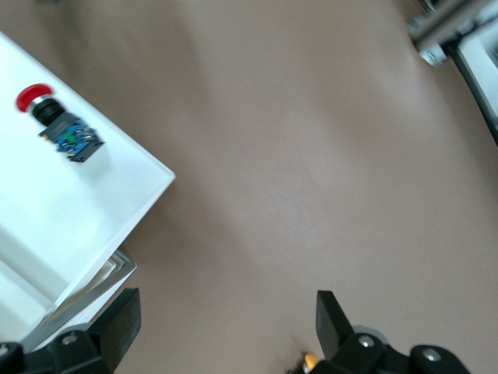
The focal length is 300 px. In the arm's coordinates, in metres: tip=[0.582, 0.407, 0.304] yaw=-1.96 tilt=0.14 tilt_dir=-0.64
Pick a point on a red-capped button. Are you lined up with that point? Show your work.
Red-capped button: at (36, 89)
Spot straight below the gripper: (235, 230)
Error right in the picture ≈ -0.190 m
Error up in the picture ≈ 0.160 m
Picture right, in the arm's axes = (cos(yaw), sin(yaw)) = (cos(-1.96), sin(-1.96)) = (-0.379, -0.925)
Picture up, in the arm's axes = (-sin(yaw), cos(yaw)) = (0.925, -0.379)
Move = error right × picture right + error up × picture up = -0.190 × (-0.379, -0.925) + 0.160 × (0.925, -0.379) = (0.220, 0.115) m
Goal = tip + move = (0.582, 0.407) + (0.220, 0.115) = (0.802, 0.522) m
Distance to move = √(0.220² + 0.115²) = 0.248 m
Lined up (within 0.02 m)? 0.248 ≥ 0.02, so no
